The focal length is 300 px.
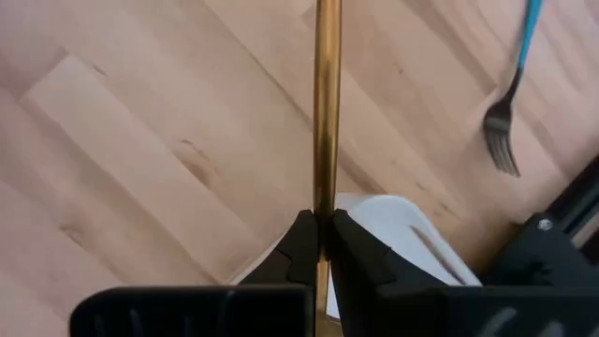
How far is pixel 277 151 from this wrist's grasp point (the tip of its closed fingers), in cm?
13.0

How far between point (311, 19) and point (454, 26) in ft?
0.399

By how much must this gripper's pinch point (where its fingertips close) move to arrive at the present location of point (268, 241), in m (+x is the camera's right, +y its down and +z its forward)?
(-0.034, 0.037, 0.126)

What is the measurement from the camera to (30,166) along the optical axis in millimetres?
206

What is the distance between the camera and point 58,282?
21.3cm

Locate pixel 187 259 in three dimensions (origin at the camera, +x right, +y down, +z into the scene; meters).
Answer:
(-0.083, 0.067, 0.226)

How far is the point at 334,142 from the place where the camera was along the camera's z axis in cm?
9.7

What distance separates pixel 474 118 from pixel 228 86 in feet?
0.677

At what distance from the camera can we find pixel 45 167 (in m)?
0.207

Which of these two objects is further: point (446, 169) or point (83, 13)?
point (446, 169)

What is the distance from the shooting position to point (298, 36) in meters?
0.230

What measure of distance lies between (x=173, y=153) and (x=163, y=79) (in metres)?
0.054

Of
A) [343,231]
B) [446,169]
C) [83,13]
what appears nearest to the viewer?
[343,231]

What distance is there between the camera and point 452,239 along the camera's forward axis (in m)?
0.262

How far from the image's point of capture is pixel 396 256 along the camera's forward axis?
71mm

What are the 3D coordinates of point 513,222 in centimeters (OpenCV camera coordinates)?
(19.4, 4.6, 27.0)

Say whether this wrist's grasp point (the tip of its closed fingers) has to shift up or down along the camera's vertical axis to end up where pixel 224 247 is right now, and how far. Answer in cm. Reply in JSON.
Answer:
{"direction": "down", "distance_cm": 4.0}

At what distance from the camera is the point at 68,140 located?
0.209m

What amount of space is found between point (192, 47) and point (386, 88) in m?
0.151

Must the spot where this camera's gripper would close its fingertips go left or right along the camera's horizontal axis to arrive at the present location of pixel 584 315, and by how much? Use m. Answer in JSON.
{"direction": "right", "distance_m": 0.024}

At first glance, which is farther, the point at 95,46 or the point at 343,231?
the point at 95,46

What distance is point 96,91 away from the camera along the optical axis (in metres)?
0.210

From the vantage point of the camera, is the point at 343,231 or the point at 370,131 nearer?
the point at 343,231

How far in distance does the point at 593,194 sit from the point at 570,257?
6.1 centimetres

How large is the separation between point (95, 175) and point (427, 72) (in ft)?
0.871

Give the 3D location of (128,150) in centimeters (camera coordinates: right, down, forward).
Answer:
(-12.1, -1.5, 21.5)

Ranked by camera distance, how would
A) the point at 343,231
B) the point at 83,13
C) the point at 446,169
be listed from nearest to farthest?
the point at 343,231
the point at 83,13
the point at 446,169
